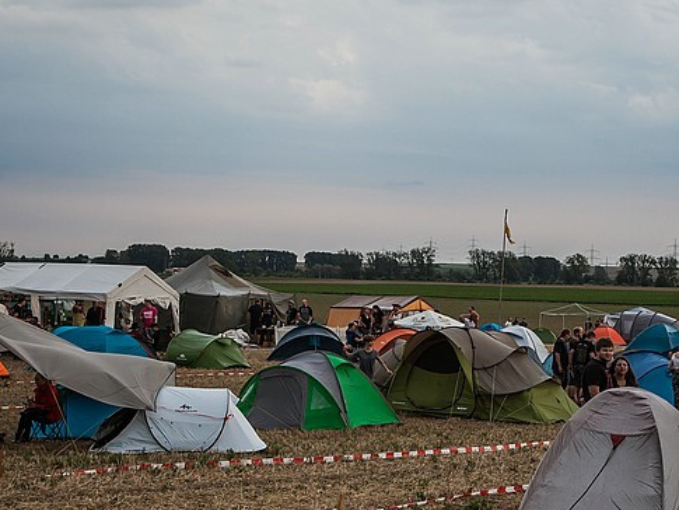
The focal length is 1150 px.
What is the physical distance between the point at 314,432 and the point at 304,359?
1404 mm

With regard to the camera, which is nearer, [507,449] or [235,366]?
[507,449]

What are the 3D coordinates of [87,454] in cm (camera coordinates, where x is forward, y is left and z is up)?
(1500, 319, -253)

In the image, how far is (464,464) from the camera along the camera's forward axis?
14.8 m

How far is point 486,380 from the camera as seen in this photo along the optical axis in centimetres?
1970

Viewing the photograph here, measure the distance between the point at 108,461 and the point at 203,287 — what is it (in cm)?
2675

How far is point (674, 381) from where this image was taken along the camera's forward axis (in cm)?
1891

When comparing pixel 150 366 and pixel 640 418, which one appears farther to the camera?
pixel 150 366

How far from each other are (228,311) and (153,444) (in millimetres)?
25621

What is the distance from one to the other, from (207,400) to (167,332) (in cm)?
2007

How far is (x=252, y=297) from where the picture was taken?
42167mm

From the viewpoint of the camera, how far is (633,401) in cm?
1049

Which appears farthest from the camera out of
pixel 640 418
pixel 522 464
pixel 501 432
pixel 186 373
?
pixel 186 373

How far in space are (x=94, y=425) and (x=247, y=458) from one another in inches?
102

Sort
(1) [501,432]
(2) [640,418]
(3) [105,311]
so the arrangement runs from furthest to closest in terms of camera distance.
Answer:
(3) [105,311], (1) [501,432], (2) [640,418]

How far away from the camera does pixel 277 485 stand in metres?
13.1

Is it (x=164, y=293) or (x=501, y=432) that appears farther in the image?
(x=164, y=293)

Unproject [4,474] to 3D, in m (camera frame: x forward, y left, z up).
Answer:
(13.54, 3.81, -2.50)

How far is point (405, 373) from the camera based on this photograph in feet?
68.4

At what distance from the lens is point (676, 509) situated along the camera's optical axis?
9961 mm

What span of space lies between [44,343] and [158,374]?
1.64m

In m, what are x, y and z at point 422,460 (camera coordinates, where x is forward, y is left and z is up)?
(15.22, -1.09, -2.70)

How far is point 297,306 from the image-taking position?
44.8m
